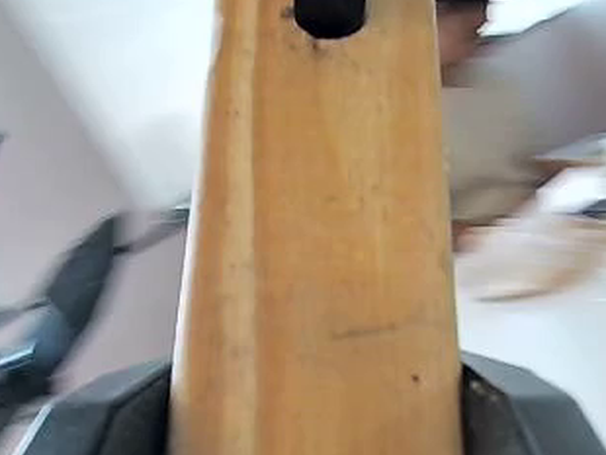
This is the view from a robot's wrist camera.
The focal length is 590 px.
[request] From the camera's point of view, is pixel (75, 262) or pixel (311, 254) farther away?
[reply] pixel (75, 262)
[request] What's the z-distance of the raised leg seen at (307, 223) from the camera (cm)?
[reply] about 9.2 cm
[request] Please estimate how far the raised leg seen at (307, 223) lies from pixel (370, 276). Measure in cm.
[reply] about 1.3 cm
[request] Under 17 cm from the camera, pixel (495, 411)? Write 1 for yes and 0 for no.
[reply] 1
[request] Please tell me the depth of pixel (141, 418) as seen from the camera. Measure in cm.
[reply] about 7.5 cm
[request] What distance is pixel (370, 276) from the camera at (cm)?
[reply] about 8.8 cm
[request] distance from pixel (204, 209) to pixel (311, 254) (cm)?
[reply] about 1.9 cm
